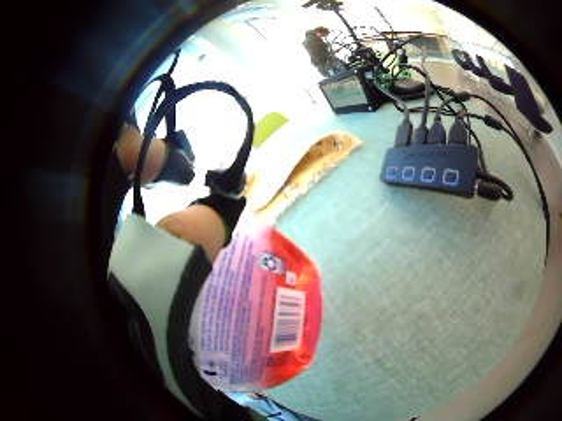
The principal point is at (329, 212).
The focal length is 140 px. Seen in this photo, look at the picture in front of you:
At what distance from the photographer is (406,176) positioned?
0.415 feet

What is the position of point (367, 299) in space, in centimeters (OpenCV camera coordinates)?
(3.4, 7.6, 10.8)

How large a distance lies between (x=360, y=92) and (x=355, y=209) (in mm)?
269

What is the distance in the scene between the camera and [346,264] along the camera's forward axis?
0.432ft

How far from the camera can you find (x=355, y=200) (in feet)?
0.513

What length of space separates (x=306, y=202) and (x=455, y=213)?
0.575 ft

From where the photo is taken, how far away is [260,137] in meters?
0.984

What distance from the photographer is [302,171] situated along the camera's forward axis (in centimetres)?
22.9

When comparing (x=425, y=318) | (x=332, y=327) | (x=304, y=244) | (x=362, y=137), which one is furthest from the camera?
(x=362, y=137)

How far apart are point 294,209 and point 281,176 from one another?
0.087 m

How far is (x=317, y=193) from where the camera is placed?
0.190 meters

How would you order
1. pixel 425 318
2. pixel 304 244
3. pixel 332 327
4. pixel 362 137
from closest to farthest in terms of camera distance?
pixel 425 318, pixel 332 327, pixel 304 244, pixel 362 137

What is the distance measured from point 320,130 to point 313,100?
1.543ft

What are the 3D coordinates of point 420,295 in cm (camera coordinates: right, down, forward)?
(7.5, 6.8, 8.9)

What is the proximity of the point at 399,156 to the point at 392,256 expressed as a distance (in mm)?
101

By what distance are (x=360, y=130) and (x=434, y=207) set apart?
17.8 centimetres

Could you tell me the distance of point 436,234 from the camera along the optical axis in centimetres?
10.3

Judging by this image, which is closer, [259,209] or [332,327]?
[332,327]

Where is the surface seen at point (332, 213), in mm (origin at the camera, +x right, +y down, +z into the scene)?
(4, 1, 164)

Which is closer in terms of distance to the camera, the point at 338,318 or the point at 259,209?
the point at 338,318

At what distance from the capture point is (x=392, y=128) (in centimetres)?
18.4

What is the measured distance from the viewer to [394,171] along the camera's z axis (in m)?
0.136

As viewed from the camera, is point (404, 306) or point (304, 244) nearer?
point (404, 306)
